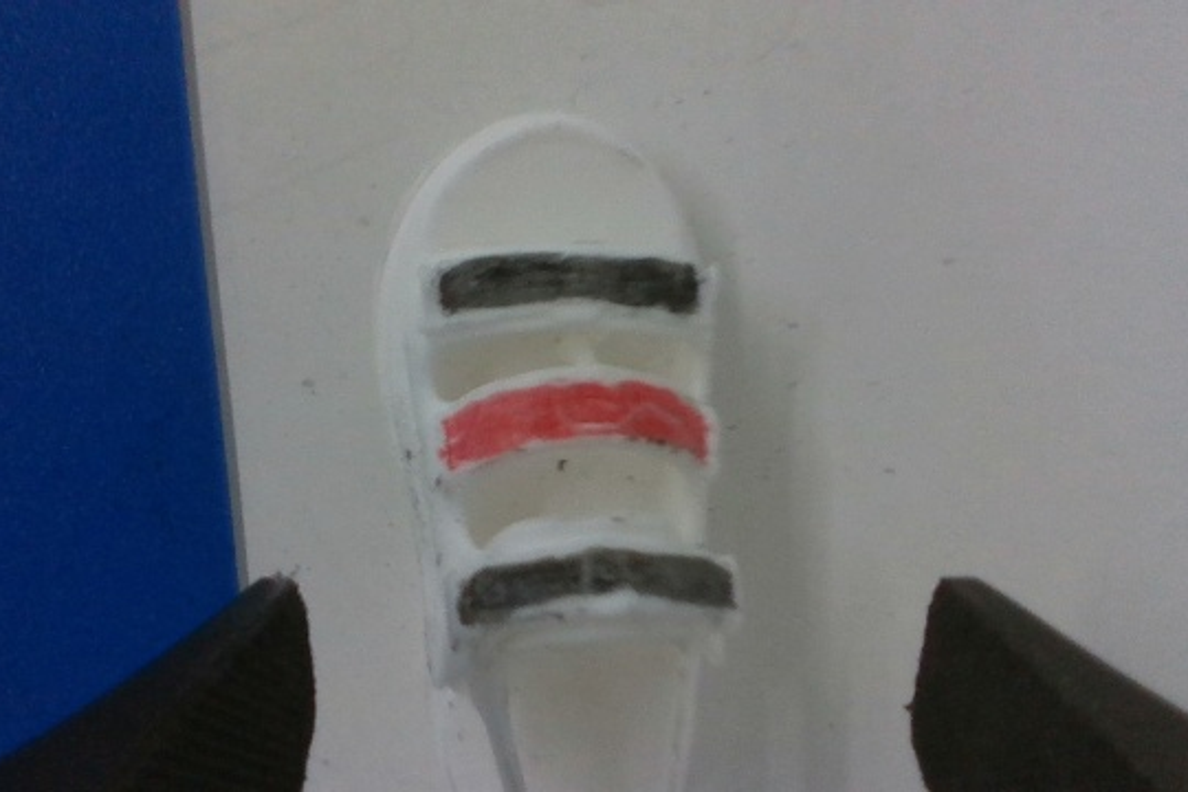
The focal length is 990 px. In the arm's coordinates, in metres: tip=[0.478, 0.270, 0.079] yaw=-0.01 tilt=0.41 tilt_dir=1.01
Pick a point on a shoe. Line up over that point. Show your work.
Shoe: pixel (559, 430)
Going straight down, the gripper lands at: (566, 624)
Gap right in the picture ≈ 0.001 m
Gap up in the picture ≈ 0.028 m
Picture right, in the arm's axes = (cos(yaw), sin(yaw)) = (cos(-0.01), sin(-0.01)) = (1.000, -0.010)
Picture up, in the arm's axes = (-sin(yaw), cos(yaw)) = (0.010, 1.000)
Move = gap right · picture right + gap up · picture up = 0.001 · (1.000, -0.010) + 0.028 · (0.010, 1.000) = (0.001, 0.028) m
Goal = tip + move = (0.478, 0.270) + (0.001, 0.028) = (0.479, 0.298) m
Length of the move = √(0.001² + 0.028²) = 0.028 m
Lined up already (within 0.02 m)? 0.028 ≥ 0.02, so no
